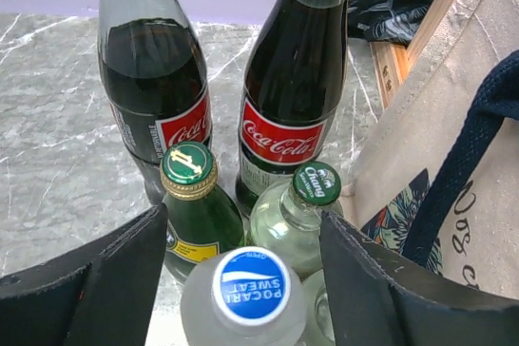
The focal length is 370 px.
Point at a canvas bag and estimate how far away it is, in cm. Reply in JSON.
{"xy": [499, 245], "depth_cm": 14.4}
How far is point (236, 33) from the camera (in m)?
0.486
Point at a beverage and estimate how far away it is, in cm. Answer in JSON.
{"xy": [296, 67], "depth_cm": 19.2}
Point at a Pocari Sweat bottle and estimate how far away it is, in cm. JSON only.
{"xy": [243, 307], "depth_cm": 14.4}
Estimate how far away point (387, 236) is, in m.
0.267
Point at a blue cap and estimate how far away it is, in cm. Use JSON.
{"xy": [252, 279], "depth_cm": 14.5}
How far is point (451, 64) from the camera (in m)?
0.184
